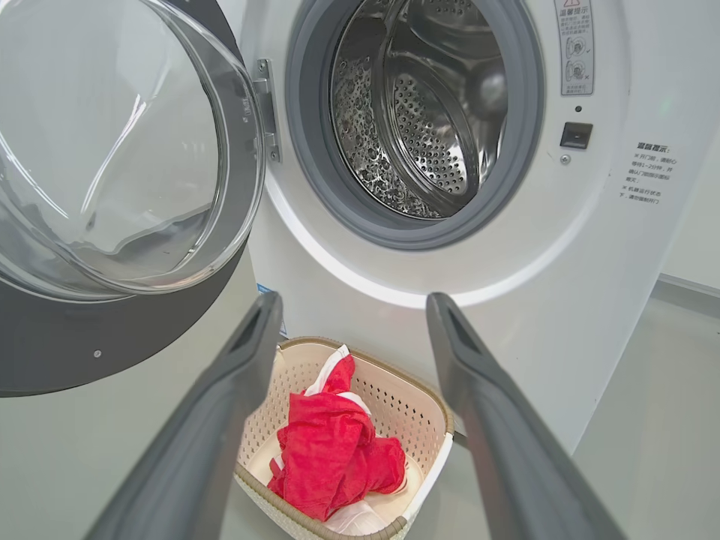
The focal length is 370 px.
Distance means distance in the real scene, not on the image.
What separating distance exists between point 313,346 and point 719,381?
752mm

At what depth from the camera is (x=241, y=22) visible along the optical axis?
438 millimetres

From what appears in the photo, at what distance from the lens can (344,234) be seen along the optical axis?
0.549m

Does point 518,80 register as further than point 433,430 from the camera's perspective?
No

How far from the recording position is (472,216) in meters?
0.410

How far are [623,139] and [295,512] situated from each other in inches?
17.46

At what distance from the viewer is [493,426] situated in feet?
0.223

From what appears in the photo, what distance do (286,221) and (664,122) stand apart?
465mm

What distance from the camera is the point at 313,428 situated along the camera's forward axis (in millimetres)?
462

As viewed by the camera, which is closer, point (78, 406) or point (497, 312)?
point (497, 312)

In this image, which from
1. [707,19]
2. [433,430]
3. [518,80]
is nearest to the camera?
[707,19]

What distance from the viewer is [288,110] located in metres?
0.480

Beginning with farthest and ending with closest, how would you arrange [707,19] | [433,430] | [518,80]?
[433,430] → [518,80] → [707,19]

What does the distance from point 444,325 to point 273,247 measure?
57.7 cm

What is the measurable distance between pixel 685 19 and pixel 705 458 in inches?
24.66

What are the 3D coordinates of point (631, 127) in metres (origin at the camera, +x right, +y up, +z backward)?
(0.205, 0.108, -0.284)

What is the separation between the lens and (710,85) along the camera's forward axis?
0.816ft

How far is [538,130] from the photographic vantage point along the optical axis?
1.111 ft

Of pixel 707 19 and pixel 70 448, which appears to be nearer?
pixel 707 19

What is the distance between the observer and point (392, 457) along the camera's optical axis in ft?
1.668

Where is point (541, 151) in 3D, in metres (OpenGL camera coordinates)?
(0.165, 0.108, -0.345)

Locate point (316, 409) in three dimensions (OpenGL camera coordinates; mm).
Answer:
(-58, -179, -470)
